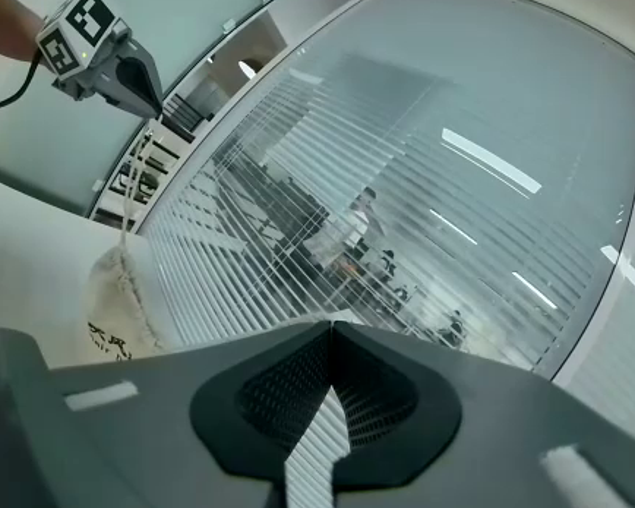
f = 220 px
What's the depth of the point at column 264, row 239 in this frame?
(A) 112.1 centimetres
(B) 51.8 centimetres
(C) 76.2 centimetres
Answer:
B
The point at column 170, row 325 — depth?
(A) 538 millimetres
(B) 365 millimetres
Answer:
A
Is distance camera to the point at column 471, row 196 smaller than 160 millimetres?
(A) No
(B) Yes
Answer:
A
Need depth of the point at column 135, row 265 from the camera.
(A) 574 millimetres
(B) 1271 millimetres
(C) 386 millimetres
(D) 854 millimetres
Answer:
A
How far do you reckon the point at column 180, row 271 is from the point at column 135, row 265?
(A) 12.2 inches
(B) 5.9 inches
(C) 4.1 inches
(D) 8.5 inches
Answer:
B
